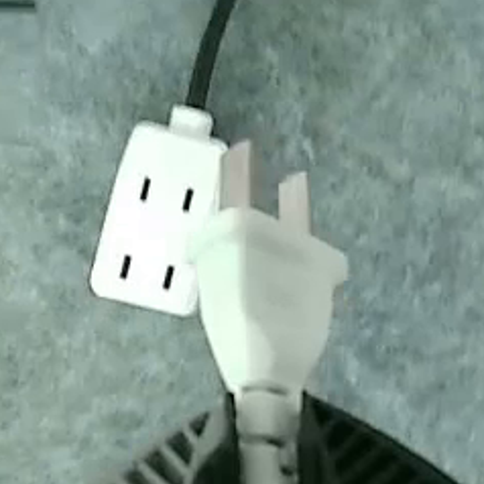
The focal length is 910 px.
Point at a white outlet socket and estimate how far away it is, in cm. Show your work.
Pixel: (157, 212)
Edge pixels: (139, 305), (186, 109)
Size in pixels = √((186 - 139)² + (305 - 109)²) = 202 px
Actual size ≈ 5.8 cm
Distance from the camera = focal length × actual size / size in pixels = 910 × 5.8 / 202 = 26.1 cm
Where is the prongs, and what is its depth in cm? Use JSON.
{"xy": [295, 204], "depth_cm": 16.4}
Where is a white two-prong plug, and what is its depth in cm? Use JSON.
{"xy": [267, 295], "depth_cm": 14.0}
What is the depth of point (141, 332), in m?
0.27
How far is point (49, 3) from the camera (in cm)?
26.9
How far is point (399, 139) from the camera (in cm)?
27.2
